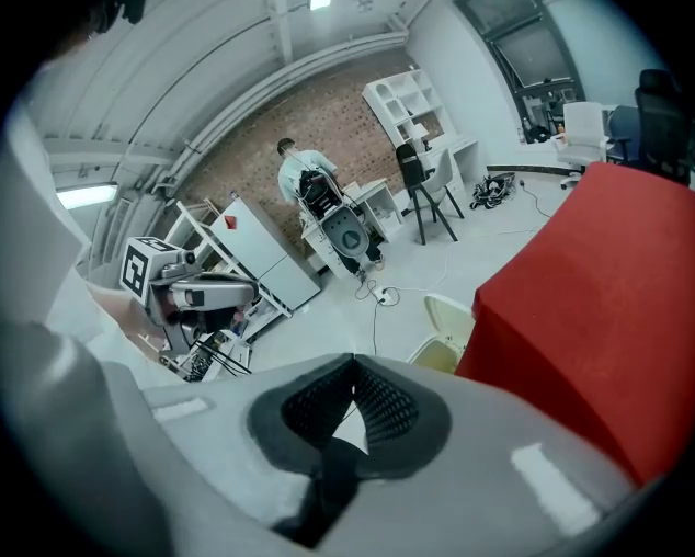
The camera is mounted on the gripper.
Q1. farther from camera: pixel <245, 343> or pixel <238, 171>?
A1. pixel <245, 343>

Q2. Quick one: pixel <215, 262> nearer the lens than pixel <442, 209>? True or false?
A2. false

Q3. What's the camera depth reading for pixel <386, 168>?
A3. 6.9 ft

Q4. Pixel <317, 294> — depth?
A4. 7.3 ft

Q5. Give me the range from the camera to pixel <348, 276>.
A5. 6.9 ft

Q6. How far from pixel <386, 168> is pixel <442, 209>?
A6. 3.3 ft

